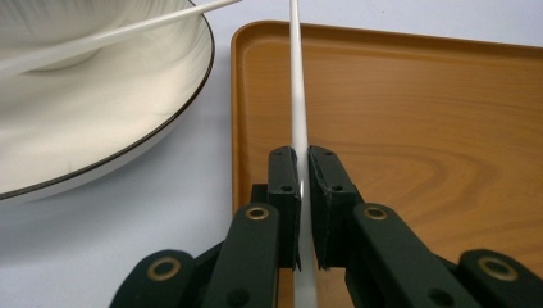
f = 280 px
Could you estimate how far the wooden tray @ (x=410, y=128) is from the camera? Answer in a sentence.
It's 6.8 in away.
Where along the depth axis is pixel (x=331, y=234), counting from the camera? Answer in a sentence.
That's 3.0 in.
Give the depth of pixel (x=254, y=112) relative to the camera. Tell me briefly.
Approximately 6.3 in.
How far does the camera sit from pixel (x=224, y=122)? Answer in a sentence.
The depth is 6.2 in.
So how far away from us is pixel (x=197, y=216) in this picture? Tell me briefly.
Looks like 4.8 in.
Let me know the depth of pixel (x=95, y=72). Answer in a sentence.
I'd estimate 6.1 in.
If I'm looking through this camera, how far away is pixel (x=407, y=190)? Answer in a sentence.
Pixel (x=407, y=190) sits about 5.7 in away.
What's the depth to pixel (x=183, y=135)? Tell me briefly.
Roughly 5.8 in from the viewpoint.
